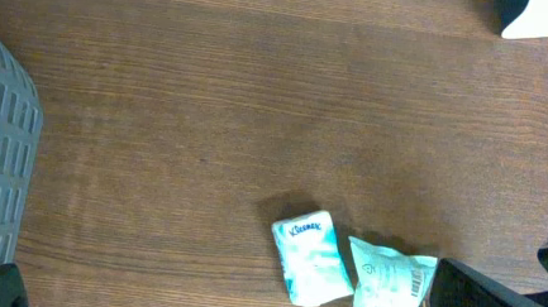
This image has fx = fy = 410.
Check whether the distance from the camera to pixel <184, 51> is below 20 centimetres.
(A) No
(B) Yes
(A) No
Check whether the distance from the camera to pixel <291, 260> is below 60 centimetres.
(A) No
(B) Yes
(B) Yes
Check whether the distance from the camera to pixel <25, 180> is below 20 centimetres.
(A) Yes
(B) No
(B) No
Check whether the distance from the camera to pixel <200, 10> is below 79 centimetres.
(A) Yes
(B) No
(A) Yes
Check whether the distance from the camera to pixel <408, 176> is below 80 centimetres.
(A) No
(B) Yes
(B) Yes
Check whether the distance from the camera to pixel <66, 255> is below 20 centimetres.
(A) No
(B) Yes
(A) No
